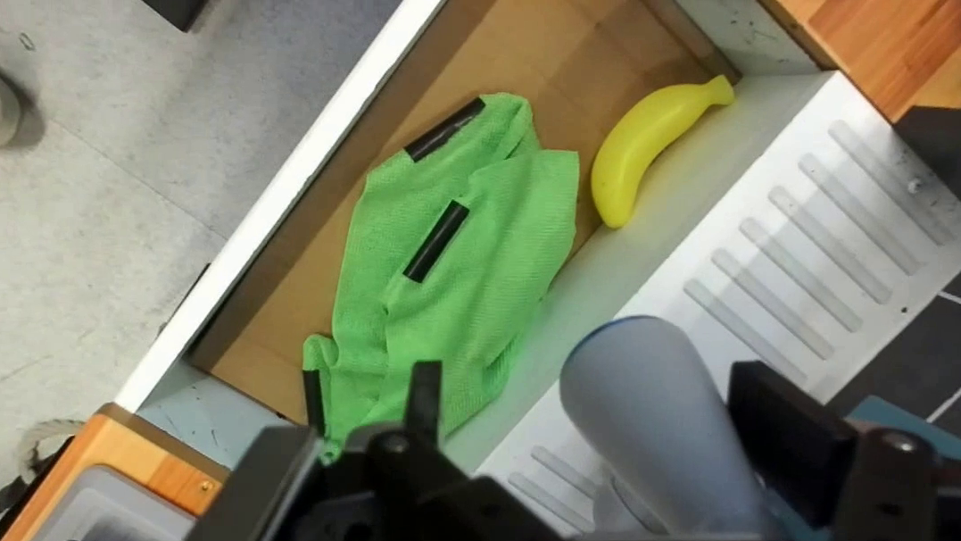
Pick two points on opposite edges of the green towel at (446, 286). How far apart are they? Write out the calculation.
Real size ≈ 11.3 cm
Opposite edges: (346, 238), (529, 327)
Apparent size = √((529 - 346)² + (327 - 238)²) = 203 px
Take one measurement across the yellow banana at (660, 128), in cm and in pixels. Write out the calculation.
Real size ≈ 8.5 cm
Opposite edges: (594, 204), (700, 83)
Apparent size = √((700 - 594)² + (204 - 83)²) = 161 px
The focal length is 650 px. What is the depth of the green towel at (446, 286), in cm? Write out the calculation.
Depth = focal length × real size / apparent size = 650 × 11.3 / 203 = 36.2 cm
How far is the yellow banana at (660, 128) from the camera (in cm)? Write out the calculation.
Depth = focal length × real size / apparent size = 650 × 8.5 / 161 = 34.3 cm
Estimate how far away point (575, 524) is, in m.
0.340
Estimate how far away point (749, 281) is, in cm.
30.8
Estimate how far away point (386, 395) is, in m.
0.380
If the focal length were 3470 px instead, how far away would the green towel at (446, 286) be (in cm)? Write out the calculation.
Depth = focal length × real size / apparent size = 3470 × 11.3 / 203 = 193.2 cm
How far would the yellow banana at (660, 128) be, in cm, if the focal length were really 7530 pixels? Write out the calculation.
Depth = focal length × real size / apparent size = 7530 × 8.5 / 161 = 397.5 cm
